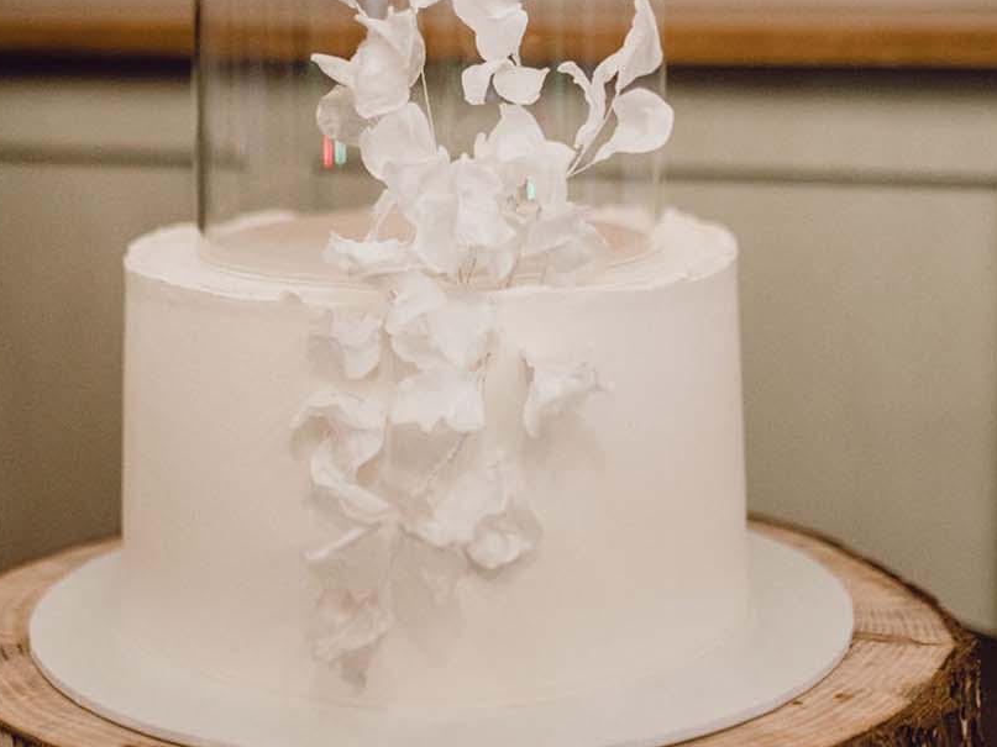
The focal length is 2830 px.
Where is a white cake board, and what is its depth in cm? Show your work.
Position in the image: (467, 740)
Edge pixels: (64, 693), (841, 657)
Size in the image = sqrt((841 - 64)^2 + (693 - 657)^2) = 778 px
True size: about 31.2 cm
Distance from the camera = focal length * true size / size in the image = 2830 * 31.2 / 778 = 113.5 cm
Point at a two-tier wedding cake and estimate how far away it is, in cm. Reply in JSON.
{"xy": [479, 303], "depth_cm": 110.1}
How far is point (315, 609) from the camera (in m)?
1.13
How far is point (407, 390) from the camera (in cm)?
108.6
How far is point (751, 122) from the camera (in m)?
1.64
